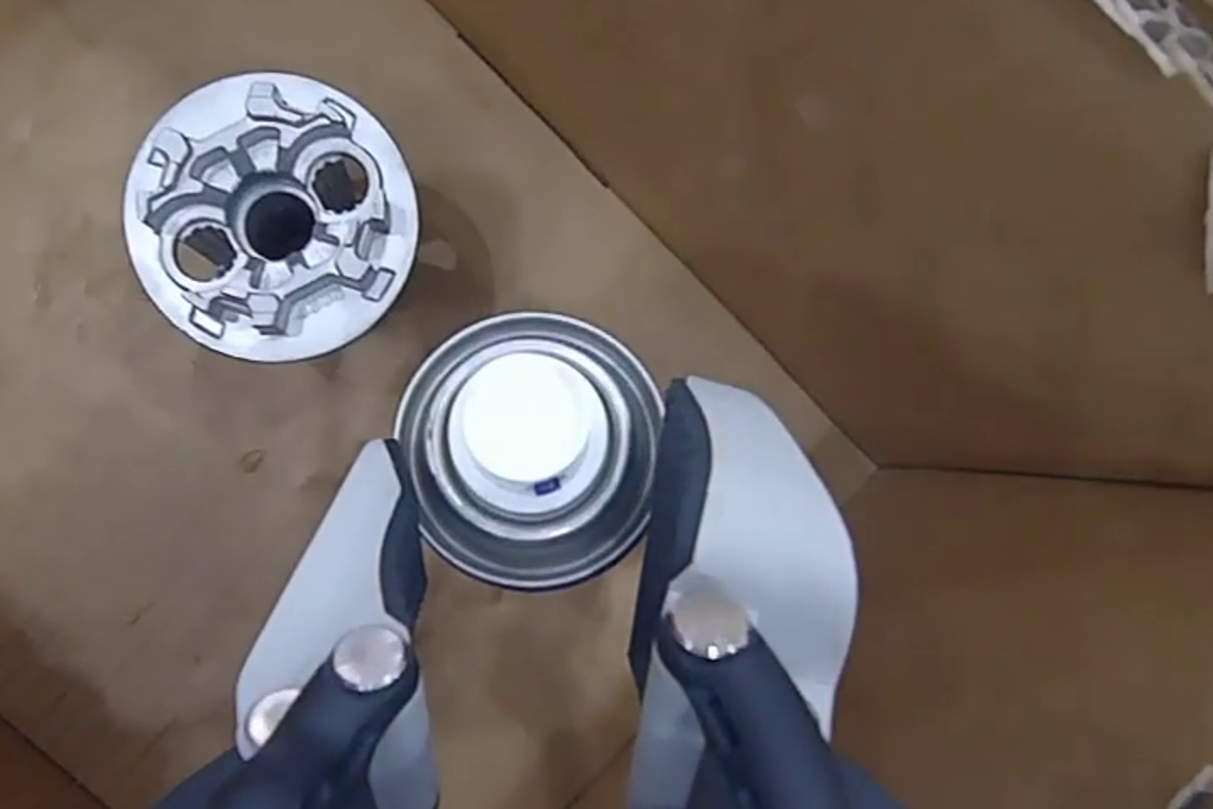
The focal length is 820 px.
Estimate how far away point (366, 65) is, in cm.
22.1
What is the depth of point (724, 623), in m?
0.087
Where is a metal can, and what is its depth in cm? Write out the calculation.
Position in the image: (525, 427)
Endpoints: (508, 586), (541, 312)
Size in the image = sqrt((541 - 508)**2 + (586 - 312)**2) = 276 px
True size ~ 4.0 cm
Distance = focal length * true size / size in the image = 820 * 4.0 / 276 = 11.9 cm
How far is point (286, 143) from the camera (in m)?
0.163
